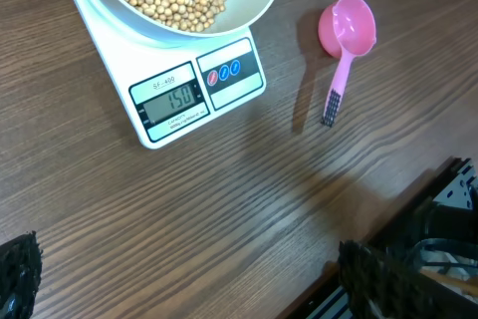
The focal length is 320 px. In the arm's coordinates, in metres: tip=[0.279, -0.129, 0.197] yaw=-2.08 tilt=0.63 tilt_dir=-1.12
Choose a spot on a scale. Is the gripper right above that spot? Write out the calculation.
Scale: at (184, 81)
Spot straight below the gripper: (105, 187)
Offset right in the image ≈ 0.067 m
Offset up in the image ≈ 0.099 m
Image right, in the arm's axes = (cos(yaw), sin(yaw)) = (cos(-2.08), sin(-2.08)) = (-0.487, -0.873)
Image up, in the arm's axes = (-sin(yaw), cos(yaw)) = (0.873, -0.487)
Move = offset right × image right + offset up × image up = 0.067 × (-0.487, -0.873) + 0.099 × (0.873, -0.487) = (0.054, -0.107) m
Target = tip + move = (0.279, -0.129) + (0.054, -0.107) = (0.333, -0.236) m
Length of the move = √(0.054² + (-0.107)²) = 0.120 m
Lined up (within 0.02 m)? 0.120 ≥ 0.02, so no
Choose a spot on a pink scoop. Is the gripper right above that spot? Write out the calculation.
Pink scoop: at (347, 23)
Spot straight below the gripper: (105, 187)
Offset right in the image ≈ 0.291 m
Offset up in the image ≈ 0.199 m
Image right, in the arm's axes = (cos(yaw), sin(yaw)) = (cos(-2.08), sin(-2.08)) = (-0.487, -0.873)
Image up, in the arm's axes = (-sin(yaw), cos(yaw)) = (0.873, -0.487)
Move = offset right × image right + offset up × image up = 0.291 × (-0.487, -0.873) + 0.199 × (0.873, -0.487) = (0.032, -0.351) m
Target = tip + move = (0.279, -0.129) + (0.032, -0.351) = (0.311, -0.480) m
Length of the move = √(0.032² + (-0.351)²) = 0.352 m
Lined up (within 0.02 m)? 0.352 ≥ 0.02, so no
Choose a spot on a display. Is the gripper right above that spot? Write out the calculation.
Display: at (175, 100)
Spot straight below the gripper: (105, 187)
Offset right in the image ≈ 0.059 m
Offset up in the image ≈ 0.081 m
Image right, in the arm's axes = (cos(yaw), sin(yaw)) = (cos(-2.08), sin(-2.08)) = (-0.487, -0.873)
Image up, in the arm's axes = (-sin(yaw), cos(yaw)) = (0.873, -0.487)
Move = offset right × image right + offset up × image up = 0.059 × (-0.487, -0.873) + 0.081 × (0.873, -0.487) = (0.042, -0.091) m
Target = tip + move = (0.279, -0.129) + (0.042, -0.091) = (0.321, -0.220) m
Length of the move = √(0.042² + (-0.091)²) = 0.100 m
Lined up (within 0.02 m)? 0.100 ≥ 0.02, so no
